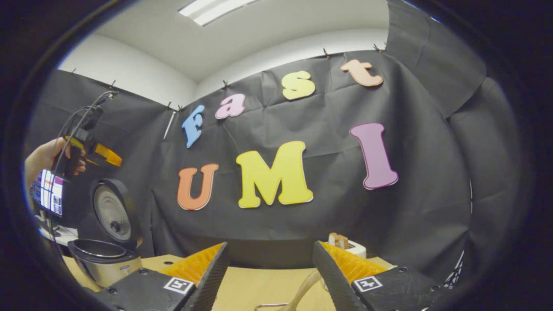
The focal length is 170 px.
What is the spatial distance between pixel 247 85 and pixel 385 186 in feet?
3.726

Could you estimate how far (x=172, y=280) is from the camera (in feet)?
0.177

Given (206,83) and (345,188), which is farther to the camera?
(206,83)

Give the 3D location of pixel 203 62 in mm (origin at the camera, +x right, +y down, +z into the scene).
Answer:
(-1063, -1706, 2106)

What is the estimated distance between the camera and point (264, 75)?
3.713ft

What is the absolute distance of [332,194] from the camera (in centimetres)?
63.1

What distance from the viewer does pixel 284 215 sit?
0.673 m

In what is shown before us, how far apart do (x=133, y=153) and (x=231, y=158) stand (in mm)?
903

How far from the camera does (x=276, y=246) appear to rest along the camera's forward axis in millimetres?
624

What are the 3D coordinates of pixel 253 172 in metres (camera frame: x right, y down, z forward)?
(-0.111, 0.093, 0.819)

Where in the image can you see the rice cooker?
[106, 258]

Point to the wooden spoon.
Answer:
(290, 308)

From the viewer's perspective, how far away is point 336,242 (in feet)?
1.523

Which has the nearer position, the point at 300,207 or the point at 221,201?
the point at 300,207

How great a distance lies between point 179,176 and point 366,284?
4.056 feet

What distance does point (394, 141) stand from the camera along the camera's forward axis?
608mm

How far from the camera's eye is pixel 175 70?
204.4cm

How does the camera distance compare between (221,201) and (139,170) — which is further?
(139,170)

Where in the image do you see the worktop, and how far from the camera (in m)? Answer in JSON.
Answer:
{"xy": [260, 292], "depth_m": 0.386}

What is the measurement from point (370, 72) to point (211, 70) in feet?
7.919
